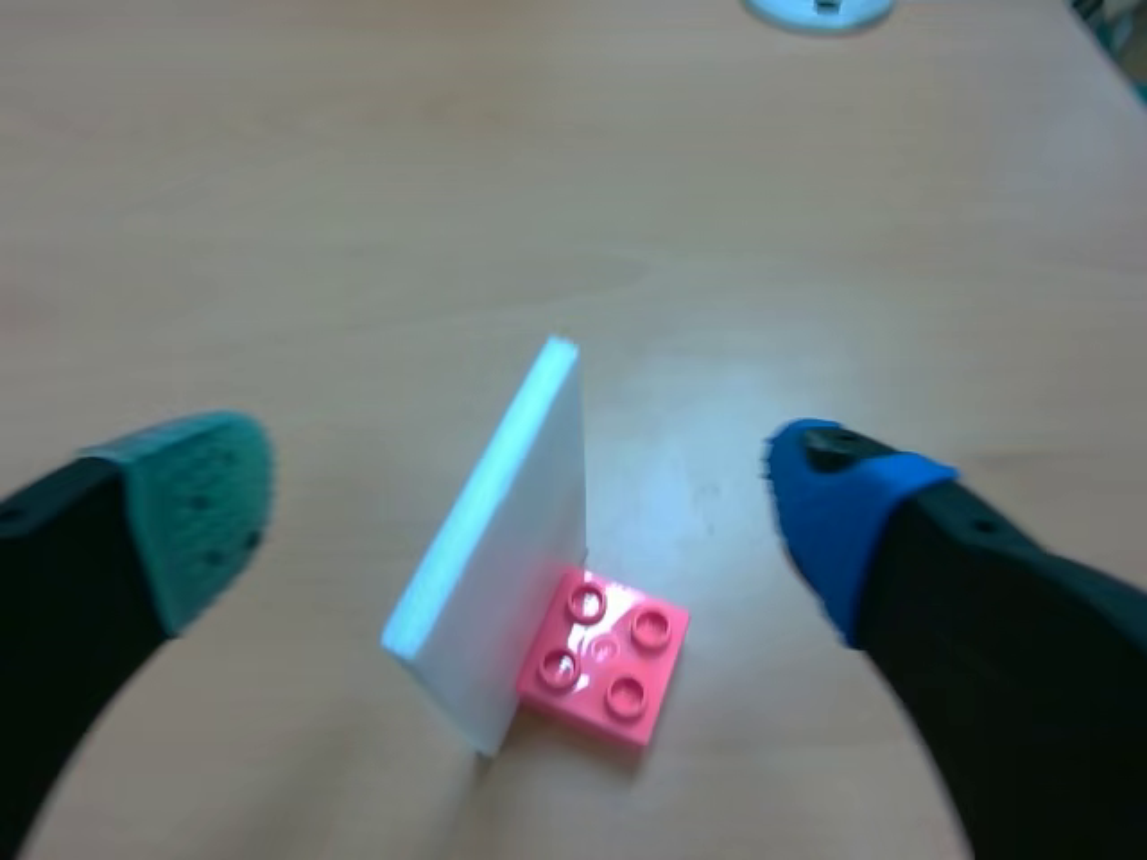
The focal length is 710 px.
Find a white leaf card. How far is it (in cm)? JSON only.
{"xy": [493, 538], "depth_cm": 10.1}
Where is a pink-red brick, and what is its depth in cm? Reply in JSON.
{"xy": [606, 654], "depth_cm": 16.0}
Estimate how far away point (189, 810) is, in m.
0.17
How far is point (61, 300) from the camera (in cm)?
24.5
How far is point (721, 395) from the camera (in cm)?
22.5
